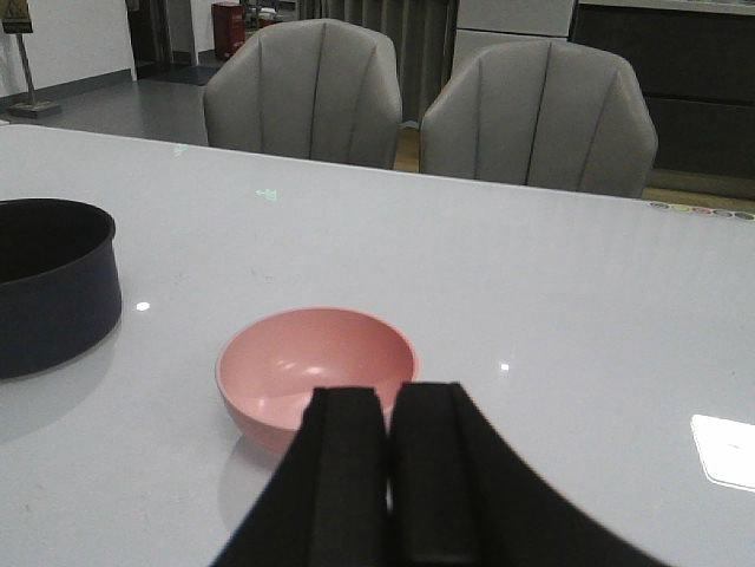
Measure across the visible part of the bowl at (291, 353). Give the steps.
Actual span ≈ 13.2 cm
Edge pixels: (225, 402), (406, 339)
Apparent span = √((406 − 225)² + (402 − 339)²) = 192 px
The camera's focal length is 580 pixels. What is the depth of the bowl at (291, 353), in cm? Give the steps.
Depth = focal length × actual span / apparent span = 580 × 13.2 / 192 = 39.9 cm
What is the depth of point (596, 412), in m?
0.44
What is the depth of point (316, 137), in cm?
143.8
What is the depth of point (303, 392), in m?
0.43
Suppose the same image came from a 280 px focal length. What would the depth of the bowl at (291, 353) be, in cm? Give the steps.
Depth = focal length × actual span / apparent span = 280 × 13.2 / 192 = 19.2 cm
